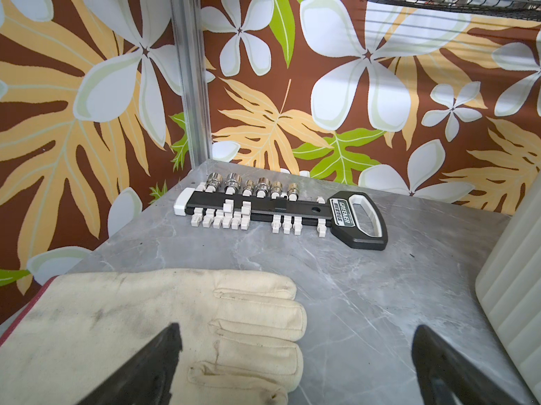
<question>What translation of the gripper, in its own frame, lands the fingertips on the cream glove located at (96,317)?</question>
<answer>left 6.8 inches, down 3.4 inches and forward 3.3 inches</answer>
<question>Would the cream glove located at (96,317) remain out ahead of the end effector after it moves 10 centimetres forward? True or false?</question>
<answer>false</answer>
